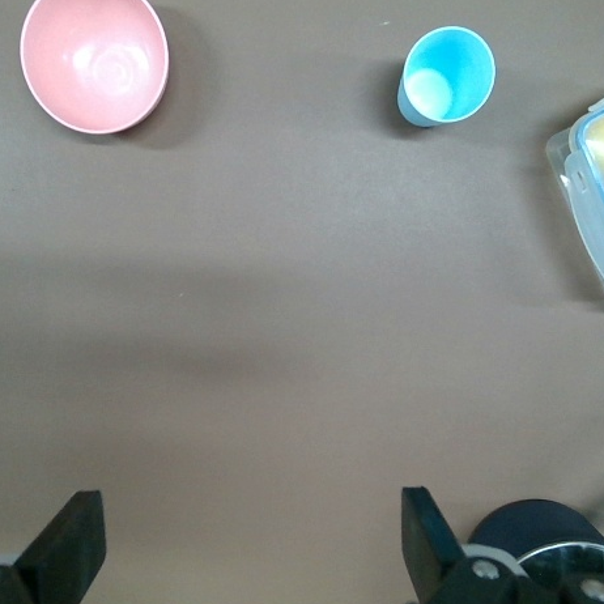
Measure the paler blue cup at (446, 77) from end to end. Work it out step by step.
Actual span ≈ 8.9 cm
Endpoints: (446, 28), (446, 122)
Apparent span = 122 − 28 = 94 px
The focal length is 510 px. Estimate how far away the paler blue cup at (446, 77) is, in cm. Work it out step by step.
Distance from the camera = focal length × actual span / apparent span = 510 × 8.9 / 94 = 48.3 cm
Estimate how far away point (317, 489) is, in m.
0.58
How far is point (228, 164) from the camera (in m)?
0.52
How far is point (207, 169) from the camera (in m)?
0.52
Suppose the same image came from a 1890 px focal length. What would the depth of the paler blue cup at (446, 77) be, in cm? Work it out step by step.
Distance from the camera = focal length × actual span / apparent span = 1890 × 8.9 / 94 = 178.9 cm
